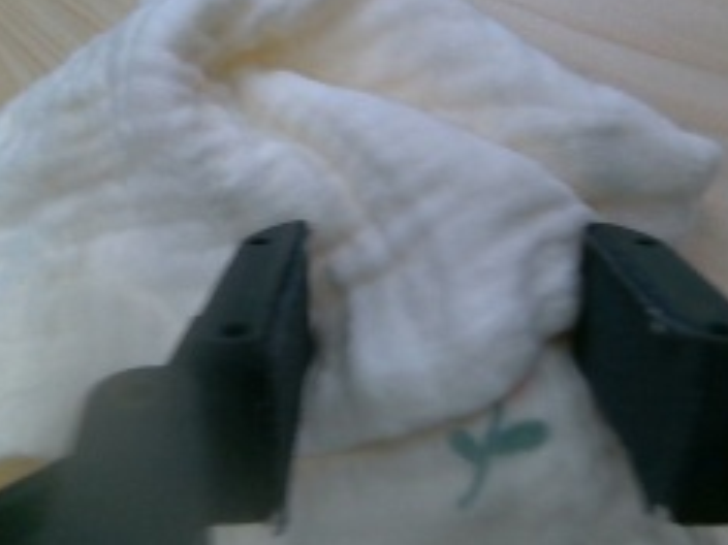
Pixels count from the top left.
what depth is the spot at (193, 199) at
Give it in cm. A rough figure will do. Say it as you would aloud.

Thirteen centimetres

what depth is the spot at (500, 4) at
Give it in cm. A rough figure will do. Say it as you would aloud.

Sixteen centimetres

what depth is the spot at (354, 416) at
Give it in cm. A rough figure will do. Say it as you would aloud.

Ten centimetres

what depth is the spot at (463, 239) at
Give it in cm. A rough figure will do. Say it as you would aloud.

Ten centimetres

